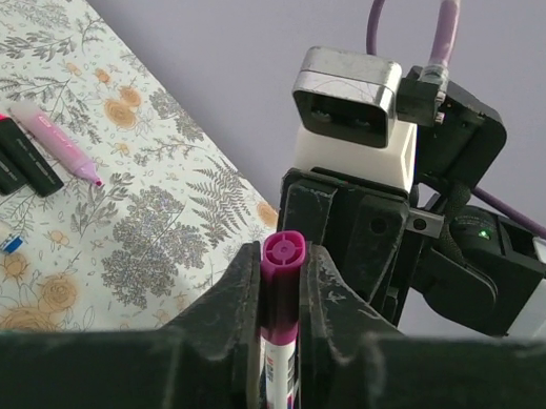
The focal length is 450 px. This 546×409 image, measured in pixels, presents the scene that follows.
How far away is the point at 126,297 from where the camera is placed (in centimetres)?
41.2

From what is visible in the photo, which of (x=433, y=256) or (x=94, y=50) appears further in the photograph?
(x=94, y=50)

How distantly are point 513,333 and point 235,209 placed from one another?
387mm

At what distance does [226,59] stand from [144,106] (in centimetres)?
12.8

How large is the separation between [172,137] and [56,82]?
0.146 m

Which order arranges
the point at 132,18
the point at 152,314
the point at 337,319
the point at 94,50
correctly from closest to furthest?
the point at 337,319, the point at 152,314, the point at 94,50, the point at 132,18

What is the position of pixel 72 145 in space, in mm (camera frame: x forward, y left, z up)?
(435, 190, 56)

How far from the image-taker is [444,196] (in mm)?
273

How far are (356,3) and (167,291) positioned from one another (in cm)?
39.4

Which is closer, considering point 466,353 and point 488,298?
point 466,353

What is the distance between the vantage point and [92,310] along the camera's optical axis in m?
0.381

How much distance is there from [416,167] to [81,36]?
18.24 inches

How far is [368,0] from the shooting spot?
0.530 metres

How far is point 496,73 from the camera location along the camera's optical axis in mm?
524

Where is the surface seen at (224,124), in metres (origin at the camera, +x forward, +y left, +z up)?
(0.652, 0.069, 0.115)

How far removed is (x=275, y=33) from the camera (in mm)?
576

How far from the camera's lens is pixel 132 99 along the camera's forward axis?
561 mm

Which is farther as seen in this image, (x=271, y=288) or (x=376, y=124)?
(x=376, y=124)

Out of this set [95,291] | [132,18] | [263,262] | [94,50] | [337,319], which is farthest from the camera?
[132,18]

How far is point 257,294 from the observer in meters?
0.098

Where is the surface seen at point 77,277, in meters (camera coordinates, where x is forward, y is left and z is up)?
(0.386, 0.164, -0.061)

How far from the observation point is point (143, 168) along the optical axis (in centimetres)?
51.2

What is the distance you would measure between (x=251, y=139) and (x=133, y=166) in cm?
20.1
